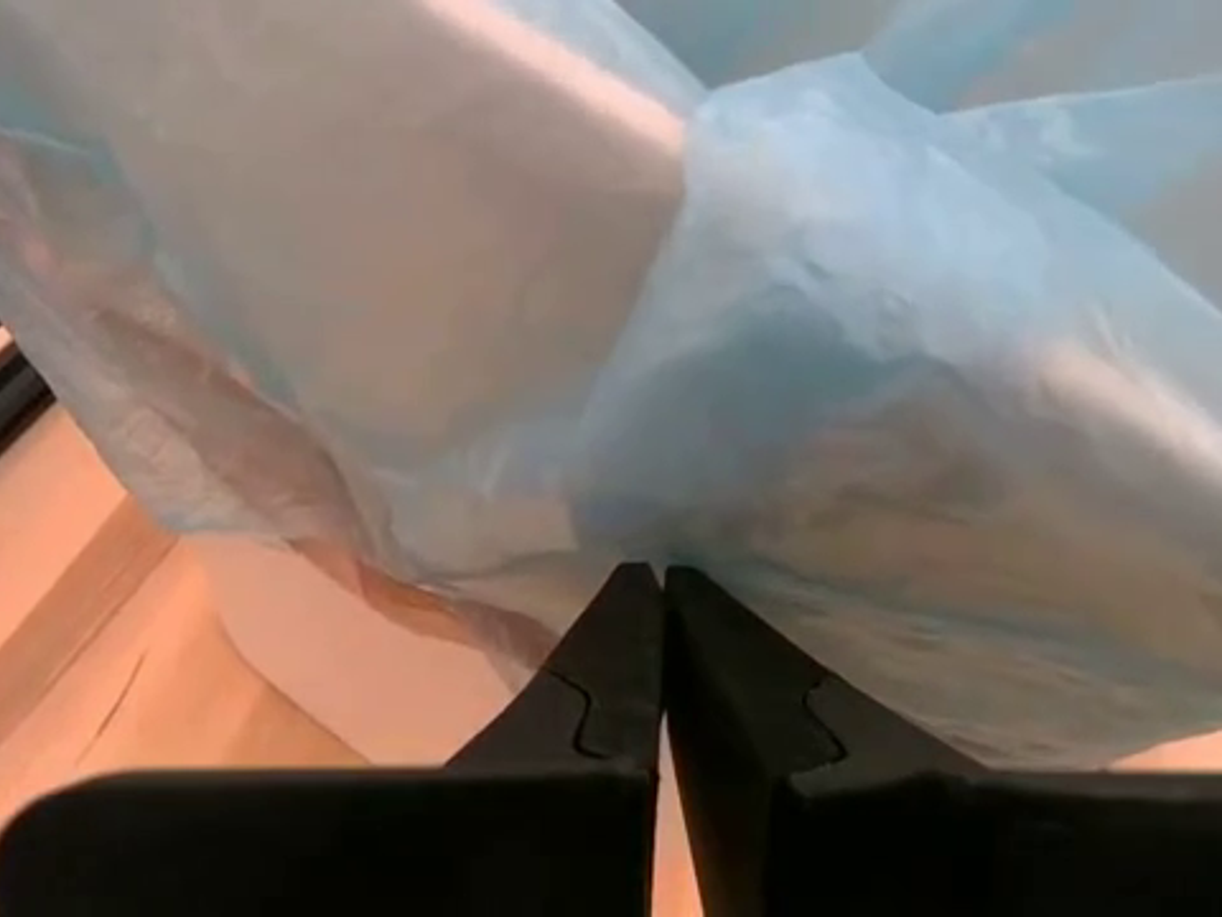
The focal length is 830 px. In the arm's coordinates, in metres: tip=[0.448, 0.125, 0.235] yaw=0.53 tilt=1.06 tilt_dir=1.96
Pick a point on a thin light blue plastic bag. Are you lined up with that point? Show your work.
Thin light blue plastic bag: at (866, 383)
Where the gripper would land if lowered vertically: (667, 611)
Gap right in the image ~ 0.008 m
Gap up in the image ~ 0.004 m
Image right, in the arm's axes = (cos(yaw), sin(yaw)) = (cos(0.53), sin(0.53)) = (0.863, 0.506)
Image up, in the arm's axes = (-sin(yaw), cos(yaw)) = (-0.506, 0.863)
Move = gap right * image right + gap up * image up = 0.008 * (0.863, 0.506) + 0.004 * (-0.506, 0.863) = (0.005, 0.008) m
Target = tip + move = (0.448, 0.125) + (0.005, 0.008) = (0.453, 0.133) m
Length of the move = sqrt(0.005**2 + 0.008**2) = 0.009 m
Lined up (within 0.02 m)? 0.009 < 0.02, so yes
